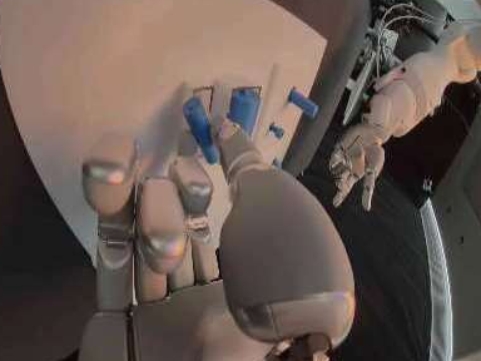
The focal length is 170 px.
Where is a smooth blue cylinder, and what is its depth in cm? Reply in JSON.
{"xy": [297, 98], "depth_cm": 21.3}
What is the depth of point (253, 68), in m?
0.16
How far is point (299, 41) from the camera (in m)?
0.18
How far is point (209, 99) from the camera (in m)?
0.13
